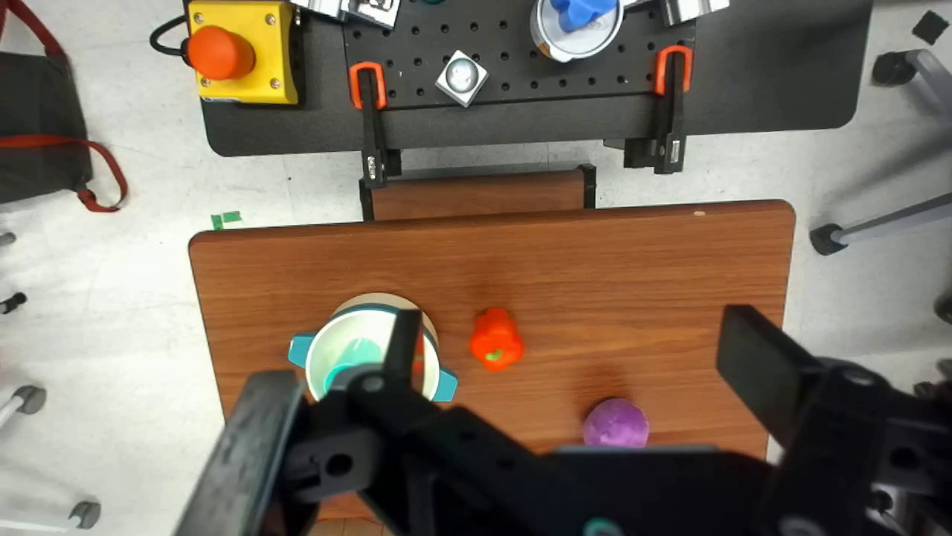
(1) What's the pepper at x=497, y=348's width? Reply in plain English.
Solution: About 5.0 centimeters.
